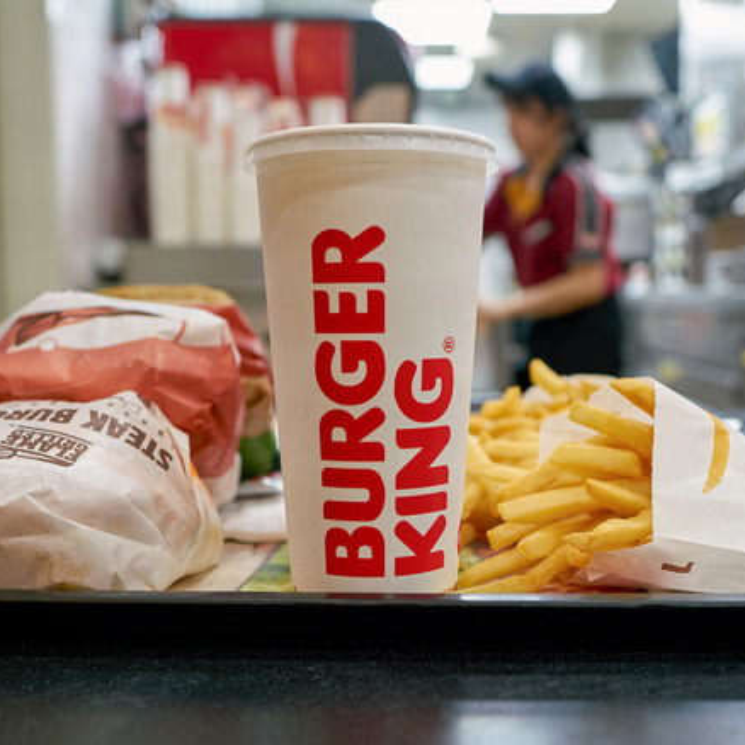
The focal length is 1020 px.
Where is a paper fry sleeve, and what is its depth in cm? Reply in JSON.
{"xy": [715, 514], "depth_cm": 37.5}
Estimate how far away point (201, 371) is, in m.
0.487
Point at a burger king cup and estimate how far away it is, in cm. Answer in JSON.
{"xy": [373, 346], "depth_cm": 37.2}
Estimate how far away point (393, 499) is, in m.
0.377
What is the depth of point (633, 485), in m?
0.392
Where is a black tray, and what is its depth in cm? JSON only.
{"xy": [295, 611], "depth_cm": 34.7}
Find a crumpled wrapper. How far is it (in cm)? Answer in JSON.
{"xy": [43, 500], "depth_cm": 36.2}
